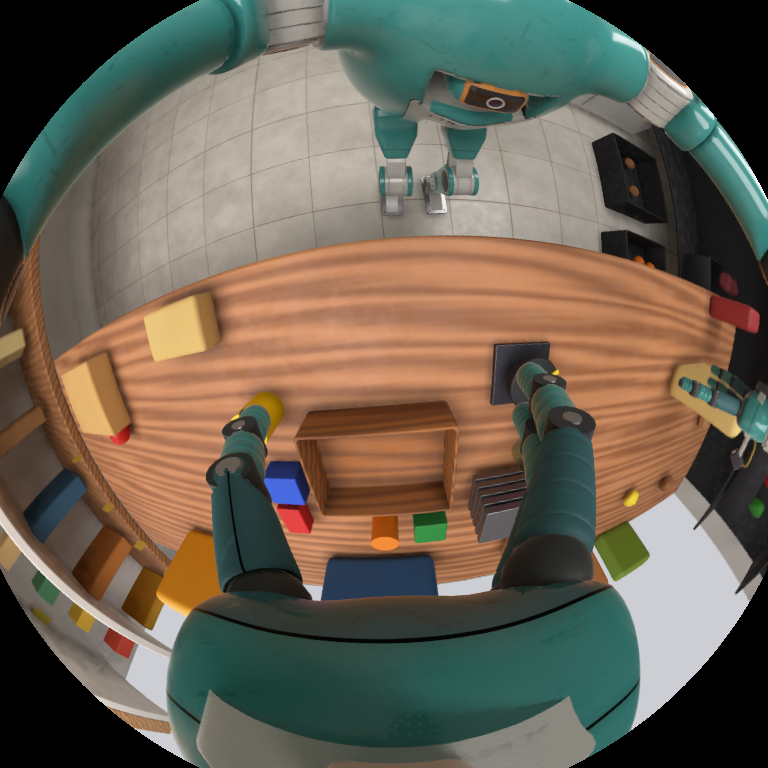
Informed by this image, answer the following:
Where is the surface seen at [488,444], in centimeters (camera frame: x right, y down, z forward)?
(21.6, 12.5, 49.1)

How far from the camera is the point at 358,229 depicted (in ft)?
3.380

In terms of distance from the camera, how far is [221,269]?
1.081 meters

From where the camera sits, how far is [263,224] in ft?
3.287

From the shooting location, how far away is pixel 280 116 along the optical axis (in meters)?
0.737

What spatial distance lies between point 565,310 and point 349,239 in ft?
3.241

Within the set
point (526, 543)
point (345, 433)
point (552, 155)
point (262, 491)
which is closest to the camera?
point (526, 543)

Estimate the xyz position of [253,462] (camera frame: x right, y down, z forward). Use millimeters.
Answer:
(-46, 27, 79)

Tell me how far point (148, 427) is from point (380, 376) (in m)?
0.673

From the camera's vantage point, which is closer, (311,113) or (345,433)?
(345,433)

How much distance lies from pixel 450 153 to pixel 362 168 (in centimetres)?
60.0

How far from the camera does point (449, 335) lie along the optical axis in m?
0.405

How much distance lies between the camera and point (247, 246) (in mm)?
1043

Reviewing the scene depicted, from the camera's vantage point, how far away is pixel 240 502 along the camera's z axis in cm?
6.0

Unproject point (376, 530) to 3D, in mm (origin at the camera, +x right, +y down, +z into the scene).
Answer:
(-16, 313, 488)

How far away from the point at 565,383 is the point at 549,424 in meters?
0.036

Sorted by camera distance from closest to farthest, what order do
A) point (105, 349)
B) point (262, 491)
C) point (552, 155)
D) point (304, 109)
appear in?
point (262, 491) < point (105, 349) < point (304, 109) < point (552, 155)

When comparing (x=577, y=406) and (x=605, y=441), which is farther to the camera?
(x=605, y=441)

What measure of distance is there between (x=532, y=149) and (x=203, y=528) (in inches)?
90.76

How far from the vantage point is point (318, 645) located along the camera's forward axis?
0.75 inches

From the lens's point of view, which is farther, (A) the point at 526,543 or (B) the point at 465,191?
(B) the point at 465,191

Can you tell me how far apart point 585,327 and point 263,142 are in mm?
1591

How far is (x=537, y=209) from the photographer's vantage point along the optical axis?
94.0 cm
